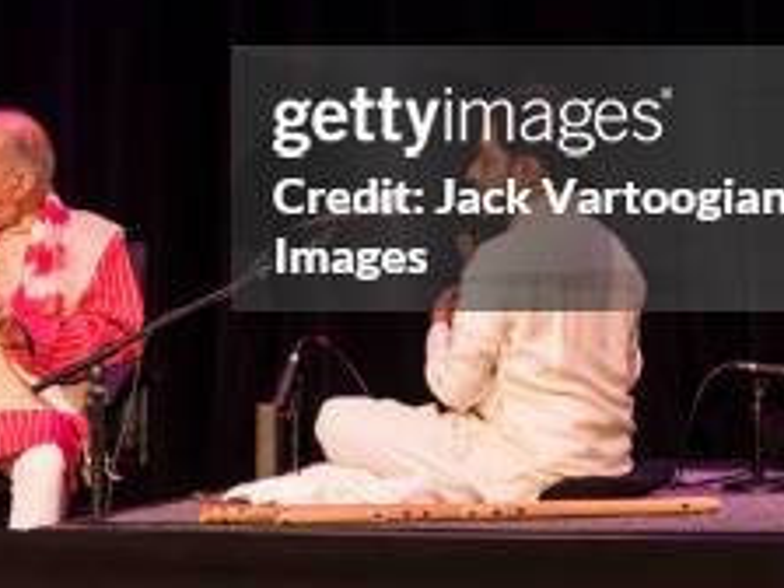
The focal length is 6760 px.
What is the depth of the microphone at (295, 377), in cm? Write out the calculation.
Edge pixels: (310, 334), (283, 409)
True span parallel to the image plane: about 15.4 cm
Apparent span = sqrt((310 - 283)^2 + (409 - 334)^2) = 80 px
Distance from the camera = focal length * true span / apparent span = 6760 * 15.4 / 80 = 1301.3 cm
